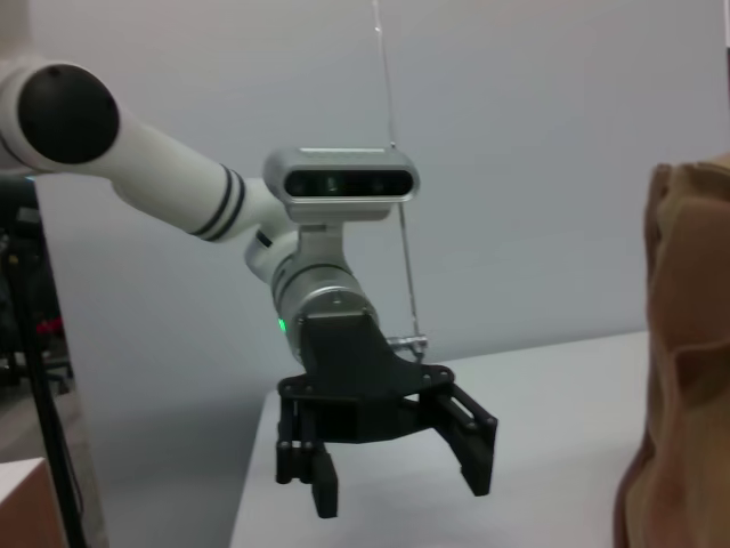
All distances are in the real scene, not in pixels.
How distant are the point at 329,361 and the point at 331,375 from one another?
0.036ft

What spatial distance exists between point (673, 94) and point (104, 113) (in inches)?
27.17

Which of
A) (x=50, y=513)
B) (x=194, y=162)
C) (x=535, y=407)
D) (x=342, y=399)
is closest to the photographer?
(x=342, y=399)

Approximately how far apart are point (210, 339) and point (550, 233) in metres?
0.44

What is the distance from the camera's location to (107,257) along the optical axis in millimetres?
805

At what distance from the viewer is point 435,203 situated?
0.85 m

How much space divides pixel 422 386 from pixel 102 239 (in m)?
0.53

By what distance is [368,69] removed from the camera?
809mm

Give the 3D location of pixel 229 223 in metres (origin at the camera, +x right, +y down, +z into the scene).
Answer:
(-0.109, -0.040, 0.529)

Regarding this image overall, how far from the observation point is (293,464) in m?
0.38

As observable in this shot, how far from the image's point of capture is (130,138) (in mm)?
452

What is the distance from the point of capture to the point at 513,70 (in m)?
0.83

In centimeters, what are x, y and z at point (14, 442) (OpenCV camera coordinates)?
(-161.3, 75.1, 314.0)

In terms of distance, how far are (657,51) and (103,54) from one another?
2.115ft

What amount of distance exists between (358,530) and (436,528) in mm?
58

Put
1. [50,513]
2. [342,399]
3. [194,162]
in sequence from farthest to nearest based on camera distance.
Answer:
[50,513] > [194,162] > [342,399]

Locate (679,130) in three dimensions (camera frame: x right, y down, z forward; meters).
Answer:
(0.378, -0.179, 0.860)

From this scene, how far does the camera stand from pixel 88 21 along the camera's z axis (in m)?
0.77

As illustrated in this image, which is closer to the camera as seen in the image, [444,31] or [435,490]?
[435,490]

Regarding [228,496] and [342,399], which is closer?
[342,399]

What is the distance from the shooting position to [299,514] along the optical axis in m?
0.55

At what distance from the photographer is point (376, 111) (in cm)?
81.9
